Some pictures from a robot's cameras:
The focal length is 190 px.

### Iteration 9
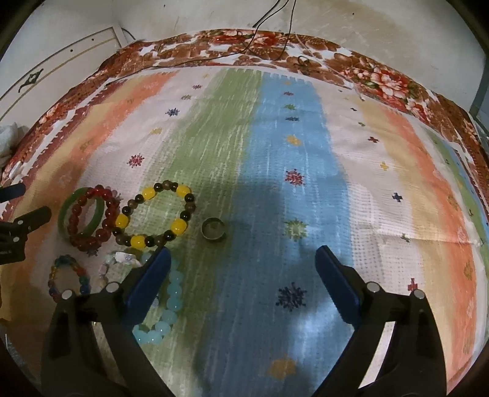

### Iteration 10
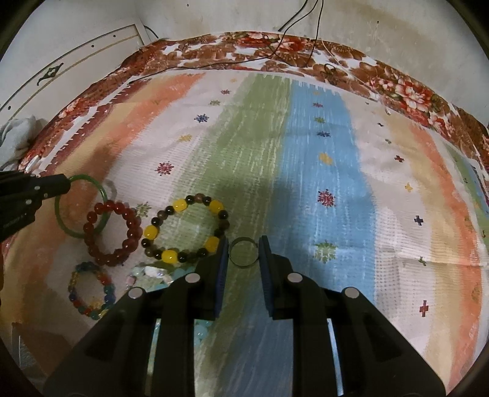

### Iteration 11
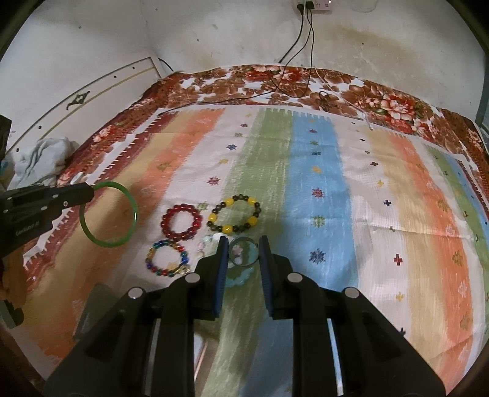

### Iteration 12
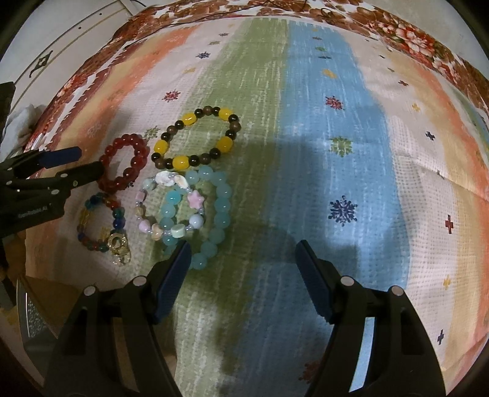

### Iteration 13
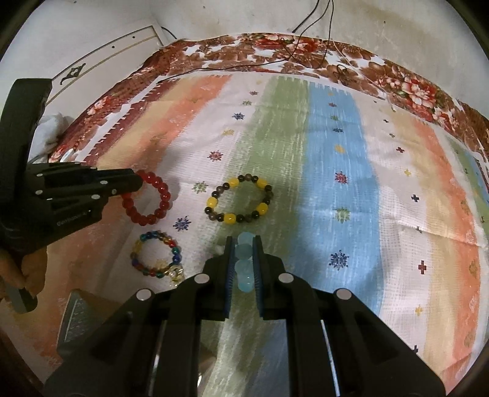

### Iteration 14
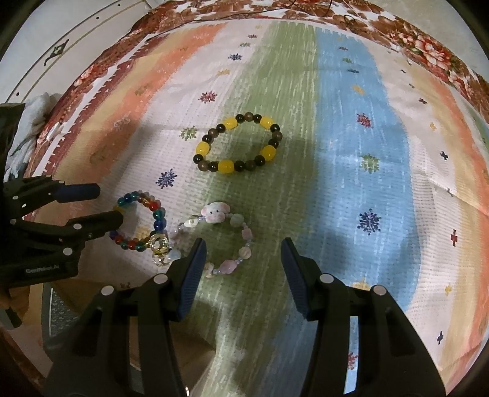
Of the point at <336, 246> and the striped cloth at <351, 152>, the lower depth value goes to the point at <336, 246>.
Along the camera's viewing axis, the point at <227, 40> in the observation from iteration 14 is 281 millimeters out.
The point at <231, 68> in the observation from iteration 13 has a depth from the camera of 514 millimeters.
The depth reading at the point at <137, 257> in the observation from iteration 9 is 137 millimeters.
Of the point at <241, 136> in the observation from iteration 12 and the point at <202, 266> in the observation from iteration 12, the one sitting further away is the point at <241, 136> in the observation from iteration 12.
